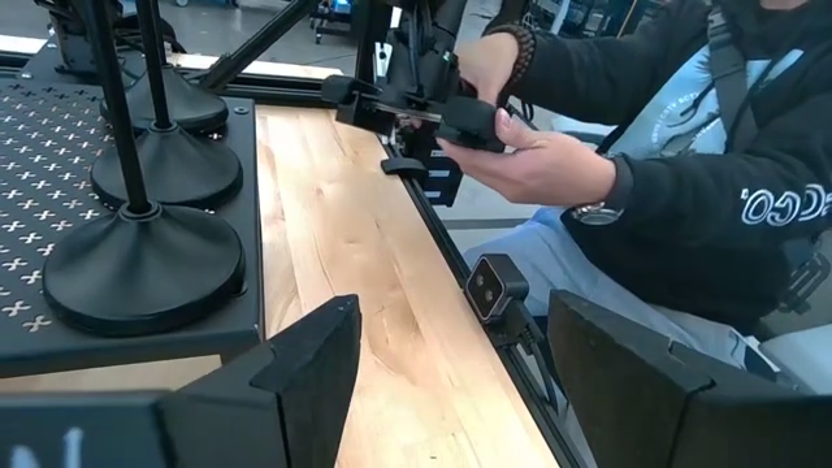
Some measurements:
<question>Suppose the thin black stem located at (99,30) is dragged straight away from the dark sleeve located at (749,199). Which way does it move in the camera's view, left or right?
(a) left (b) right</question>
<answer>a</answer>
<question>If the robot must leave behind whichever item appears nearer the bottom of the photo, which of the dark sleeve located at (749,199) or the thin black stem located at (99,30) does it take?
(a) the dark sleeve (b) the thin black stem</question>
<answer>b</answer>
<question>If you moved straight from the lens to each object at the same pace, which trip, to the dark sleeve located at (749,199) or the thin black stem located at (99,30), would be slower?
(a) the dark sleeve (b) the thin black stem</question>
<answer>a</answer>
<question>Ranking the objects by how close they appear to the image's bottom edge, closest first, does the thin black stem located at (99,30) rank above the dark sleeve located at (749,199)?
(a) no (b) yes</question>
<answer>a</answer>
<question>If the hand sits mid-frame, which side of it, right or left, has less room to spare because of the thin black stem located at (99,30)?
(a) right (b) left</question>
<answer>b</answer>
<question>Taking x to grow rightward, would the offset dx = x_centre - x_object for the dark sleeve located at (749,199) be positive or negative?
(a) positive (b) negative</question>
<answer>b</answer>
